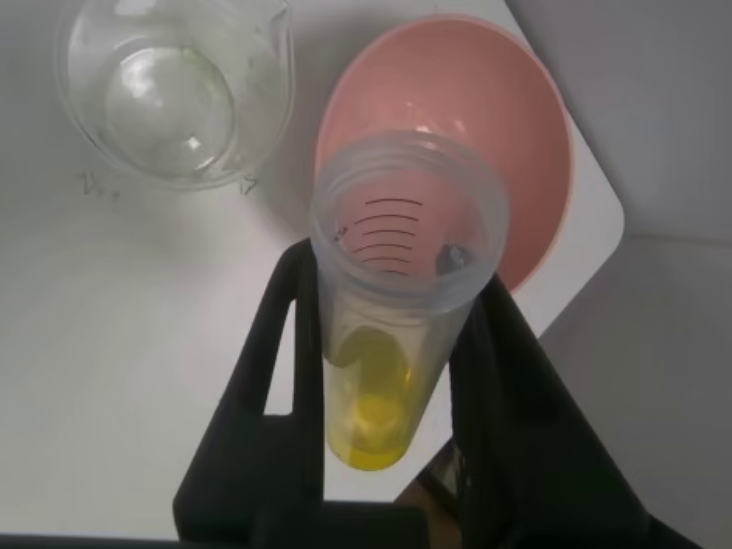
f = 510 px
> Find the distance between the point at column 283, row 61 and the camera. Report lengths in cm. Leave out the unit.
28.5
> How far into the scene is the point at column 112, row 34, counting from the camera (cm)? Leave out the unit.
24.9
> How far off is the point at column 510, row 451 from whoever took this picture (cm)? Leave out the unit.
7.5
> How far into the scene is the point at column 14, row 475, counting from the camera (cm)? Leave out the unit.
26.1
> How much deeper does the point at column 599, row 369 sit in the image than the point at column 76, row 321 (cm)? Leave out the unit.
17.5
> Could you tell me how far apart the point at column 599, row 369 and the point at column 0, row 528 really are (cm)? Leave out the unit.
43.9
> Depth of the point at column 0, row 528 from the viewer (cm)? Leave out the unit.
26.3
